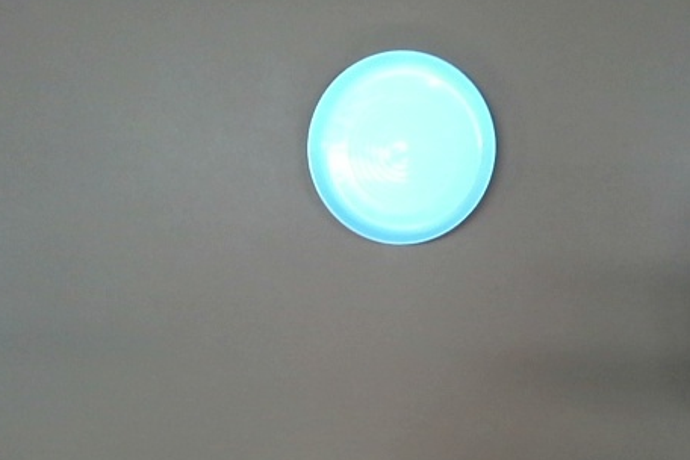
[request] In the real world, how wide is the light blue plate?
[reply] 0.19 m
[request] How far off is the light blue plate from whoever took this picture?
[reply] 0.58 m
